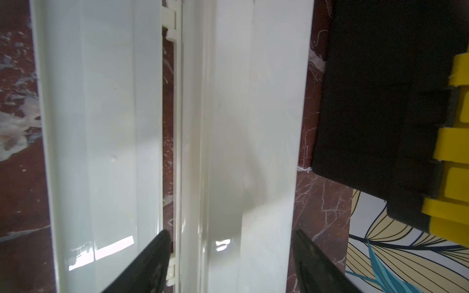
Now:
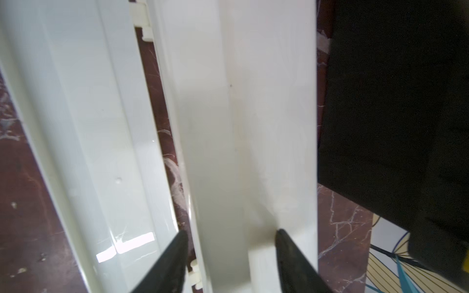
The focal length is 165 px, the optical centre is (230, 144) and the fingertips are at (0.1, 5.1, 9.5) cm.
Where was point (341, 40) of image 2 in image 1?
[333, 63]
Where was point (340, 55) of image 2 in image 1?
[333, 74]
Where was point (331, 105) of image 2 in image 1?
[325, 111]
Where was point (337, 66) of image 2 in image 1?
[331, 82]
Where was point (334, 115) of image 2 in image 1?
[327, 119]
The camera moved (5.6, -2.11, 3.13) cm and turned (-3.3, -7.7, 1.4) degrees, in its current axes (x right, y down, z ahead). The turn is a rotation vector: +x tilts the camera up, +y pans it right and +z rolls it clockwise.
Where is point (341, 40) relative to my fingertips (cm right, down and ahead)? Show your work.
In image 1: (333, 63)
Lens distortion: small
With the camera's turn undone = (333, 63) rotated by (3.3, 7.7, -1.4) degrees = (369, 38)
Shift in x = 369 - 341 = 28 px
Pixels from centre = 369 - 230 = 139 px
Depth = (focal length * move right - pixels from centre * move ahead) / shift = (165 * 5.6 - 139 * 3.13) / 28 = (924 - 435.07) / 28 = 488.93 / 28 = 17.5 cm
Right of the camera ~ 11.8 cm
Down from the camera ~ -10.4 cm
From the fingertips = (right, down, depth) - fingertips = (11.8, -10.4, 17.5) - (0.1, 5.1, 9.5) = (11.7, -15.5, 8.0) cm
Would closing now pinch that exact spot? no
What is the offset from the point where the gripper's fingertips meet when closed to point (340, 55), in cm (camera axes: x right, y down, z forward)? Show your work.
In image 1: (333, 74)
Lens distortion: small
With the camera's turn undone = (333, 74) rotated by (3.3, 7.7, -1.4) degrees = (368, 51)
Shift in x = 368 - 340 = 28 px
Pixels from centre = 368 - 230 = 138 px
Depth = (focal length * move right - pixels from centre * move ahead) / shift = (165 * 5.6 - 138 * 3.13) / 28 = (924 - 431.94) / 28 = 492.06 / 28 = 17.6 cm
Right of the camera ~ 11.8 cm
Down from the camera ~ -8.9 cm
From the fingertips = (right, down, depth) - fingertips = (11.8, -8.9, 17.6) - (0.1, 5.1, 9.5) = (11.7, -14.0, 8.1) cm
Would closing now pinch that exact spot? no
